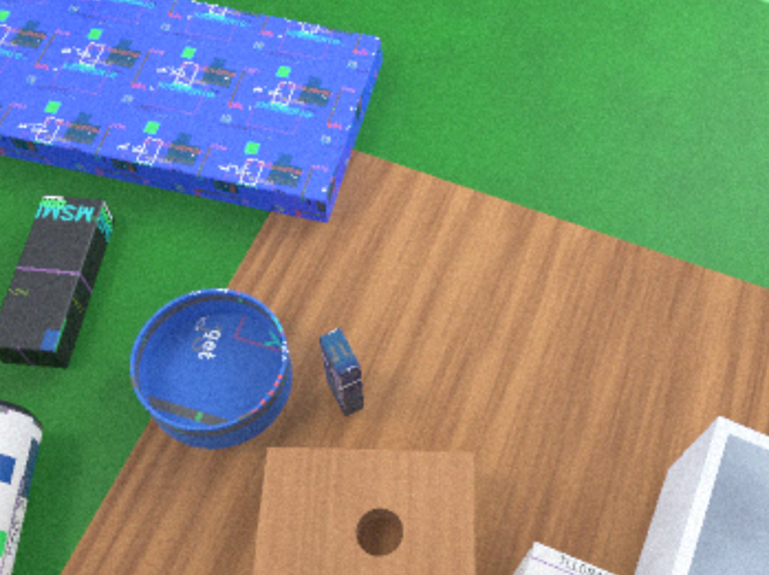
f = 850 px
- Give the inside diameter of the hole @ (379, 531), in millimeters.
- 21 mm
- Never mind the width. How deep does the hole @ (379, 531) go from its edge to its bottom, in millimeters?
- 18 mm
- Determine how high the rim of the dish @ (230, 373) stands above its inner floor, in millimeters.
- 24 mm
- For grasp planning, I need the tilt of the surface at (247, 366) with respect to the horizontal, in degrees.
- 0 degrees
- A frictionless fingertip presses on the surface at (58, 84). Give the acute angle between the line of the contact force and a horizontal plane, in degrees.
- 90 degrees
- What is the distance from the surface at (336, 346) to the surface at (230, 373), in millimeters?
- 77 mm
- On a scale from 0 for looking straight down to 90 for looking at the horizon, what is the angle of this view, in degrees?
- 29 degrees
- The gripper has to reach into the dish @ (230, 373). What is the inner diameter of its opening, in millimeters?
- 72 mm
